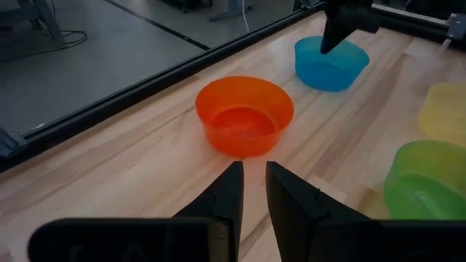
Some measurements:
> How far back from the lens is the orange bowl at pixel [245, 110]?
34.2 cm
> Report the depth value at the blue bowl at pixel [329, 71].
39.3 cm
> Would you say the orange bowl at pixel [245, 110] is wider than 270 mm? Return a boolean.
false
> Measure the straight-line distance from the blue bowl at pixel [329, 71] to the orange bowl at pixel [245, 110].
16.8 cm
